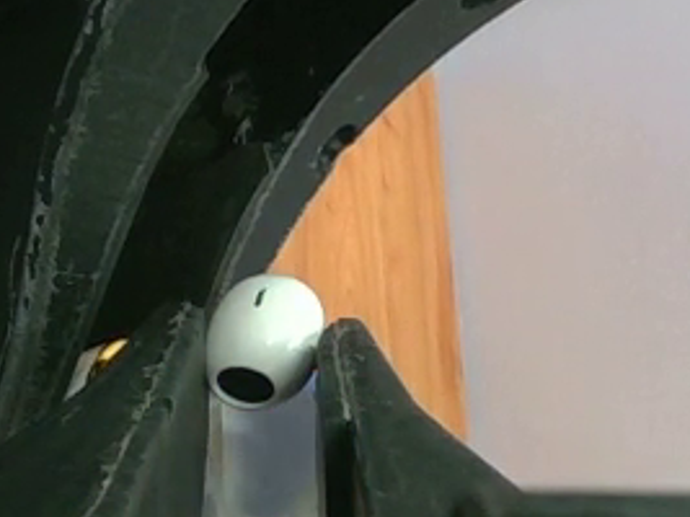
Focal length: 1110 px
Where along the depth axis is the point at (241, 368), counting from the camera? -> 13.8 centimetres
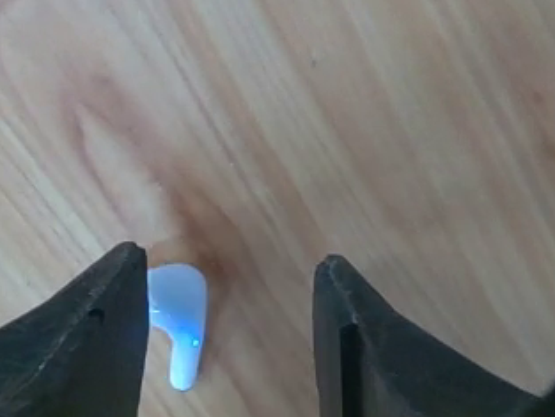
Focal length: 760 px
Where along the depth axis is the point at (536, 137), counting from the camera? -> 15.2 centimetres
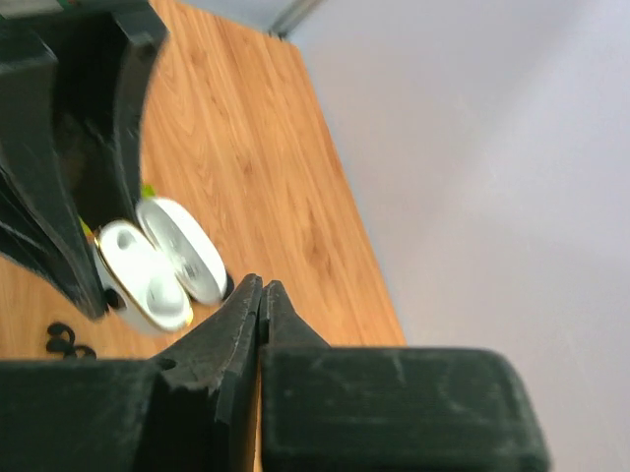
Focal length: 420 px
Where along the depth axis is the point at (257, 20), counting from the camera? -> 80.3 centimetres
